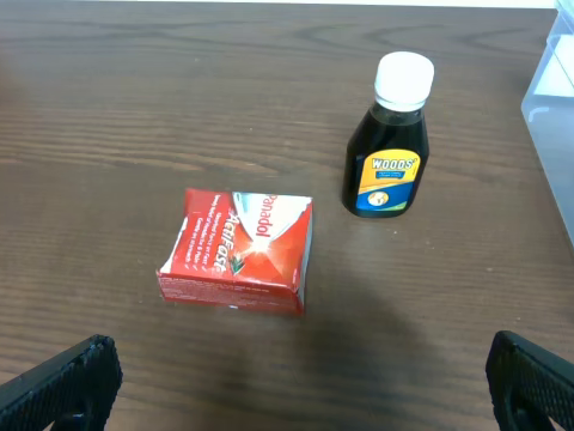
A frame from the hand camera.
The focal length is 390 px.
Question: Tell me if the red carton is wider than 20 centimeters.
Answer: no

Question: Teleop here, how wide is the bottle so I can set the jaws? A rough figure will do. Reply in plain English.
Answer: The bottle is approximately 4 centimeters in width.

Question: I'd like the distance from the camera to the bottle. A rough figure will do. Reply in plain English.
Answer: The bottle has a depth from the camera of 23 centimeters.

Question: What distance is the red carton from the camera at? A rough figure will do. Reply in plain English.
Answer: Looking through the camera, the red carton is about 22 centimeters away.

